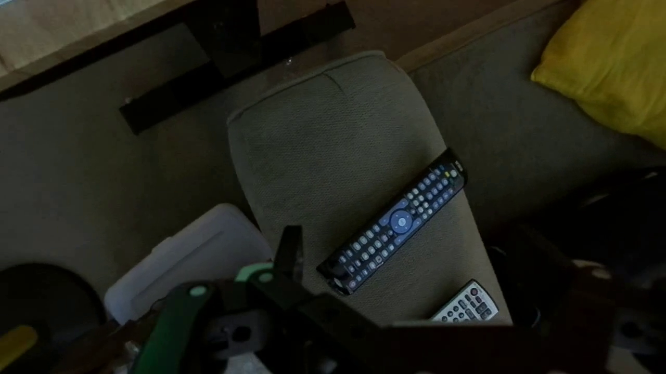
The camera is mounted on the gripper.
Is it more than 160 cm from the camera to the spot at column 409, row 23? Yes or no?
No
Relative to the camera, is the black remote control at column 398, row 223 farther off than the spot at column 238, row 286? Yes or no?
Yes
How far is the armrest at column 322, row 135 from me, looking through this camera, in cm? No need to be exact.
The camera is 42 cm from the armrest at column 322, row 135.
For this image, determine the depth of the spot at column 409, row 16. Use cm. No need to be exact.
107 cm.
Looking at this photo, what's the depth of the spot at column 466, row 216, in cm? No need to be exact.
Roughly 52 cm from the viewpoint.
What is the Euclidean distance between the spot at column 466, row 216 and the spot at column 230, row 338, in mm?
Approximately 454 mm.
